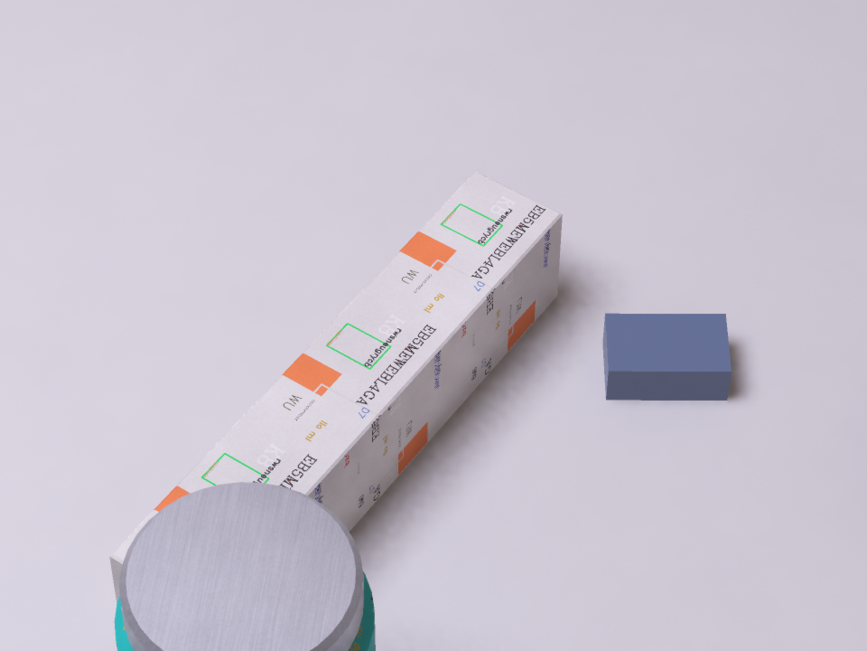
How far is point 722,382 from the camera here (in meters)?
0.882

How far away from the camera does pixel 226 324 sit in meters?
0.912

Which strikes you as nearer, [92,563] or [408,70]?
[92,563]

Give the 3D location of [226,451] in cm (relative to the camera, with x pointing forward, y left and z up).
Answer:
(81.8, 6.7, -4.0)

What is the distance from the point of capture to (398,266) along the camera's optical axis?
2.857 ft

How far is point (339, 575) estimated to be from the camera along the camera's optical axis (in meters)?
0.706

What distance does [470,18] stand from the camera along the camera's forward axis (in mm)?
1018

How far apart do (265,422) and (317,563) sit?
0.409ft

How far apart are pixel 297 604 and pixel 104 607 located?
15.1 cm

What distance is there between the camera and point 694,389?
885mm

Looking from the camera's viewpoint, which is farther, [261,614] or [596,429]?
[596,429]

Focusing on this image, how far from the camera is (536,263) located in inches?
34.97

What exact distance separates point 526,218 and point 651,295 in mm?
65

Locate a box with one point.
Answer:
(394, 358)

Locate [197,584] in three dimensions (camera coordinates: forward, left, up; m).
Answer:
(0.704, 0.065, -0.071)

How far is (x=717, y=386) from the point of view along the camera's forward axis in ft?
2.901

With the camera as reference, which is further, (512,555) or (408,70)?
(408,70)

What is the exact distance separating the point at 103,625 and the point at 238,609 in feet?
0.464
